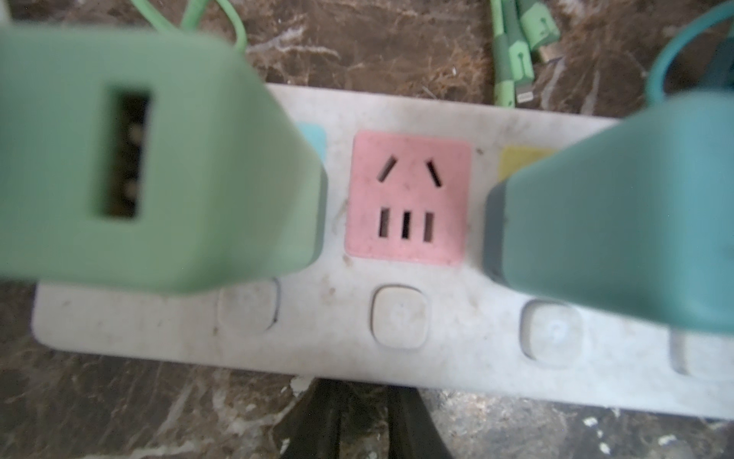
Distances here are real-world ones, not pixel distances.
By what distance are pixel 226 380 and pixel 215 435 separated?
19 millimetres

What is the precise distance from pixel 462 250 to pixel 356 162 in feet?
0.125

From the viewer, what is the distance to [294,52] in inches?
4.19

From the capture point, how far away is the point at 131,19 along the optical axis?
10.7cm

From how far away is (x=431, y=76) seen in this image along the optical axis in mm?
106

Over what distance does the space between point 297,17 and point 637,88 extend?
0.471 feet

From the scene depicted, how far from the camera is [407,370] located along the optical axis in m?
0.071

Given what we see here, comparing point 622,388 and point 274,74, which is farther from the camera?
point 274,74

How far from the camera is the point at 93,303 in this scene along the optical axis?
73mm

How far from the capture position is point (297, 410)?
0.322ft

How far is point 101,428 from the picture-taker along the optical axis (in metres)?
0.098

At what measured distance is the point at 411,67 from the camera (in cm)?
10.6

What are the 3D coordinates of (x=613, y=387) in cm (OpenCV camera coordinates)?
(7.1, 4.2, 7.3)

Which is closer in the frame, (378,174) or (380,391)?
(378,174)

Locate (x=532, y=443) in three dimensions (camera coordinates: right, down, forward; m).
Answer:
(0.064, 0.077, 0.098)

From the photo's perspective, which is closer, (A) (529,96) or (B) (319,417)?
(B) (319,417)

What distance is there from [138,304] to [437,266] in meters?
0.086
